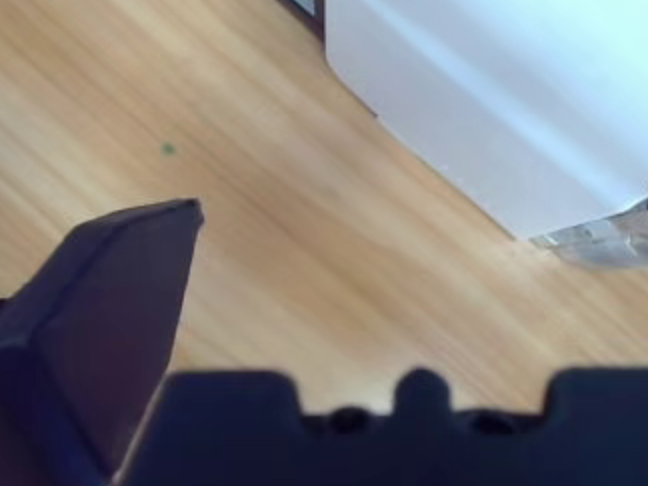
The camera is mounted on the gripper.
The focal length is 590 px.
The point at 257,167 or the point at 387,89, which one's closer?
A) the point at 387,89 B) the point at 257,167
=> A
Camera distance of the point at 305,289?
A) 38 cm B) 69 cm
=> A
How far is the point at 231,257 located from the point at 305,289?
A) 5 cm B) 2 cm C) 3 cm
=> A
Depth of the point at 71,61 from the viewer?
A) 39 cm B) 21 cm C) 74 cm D) 141 cm
=> A
How far into the scene is the point at 231,257, counting from the camera?
A) 38 cm B) 26 cm
=> A
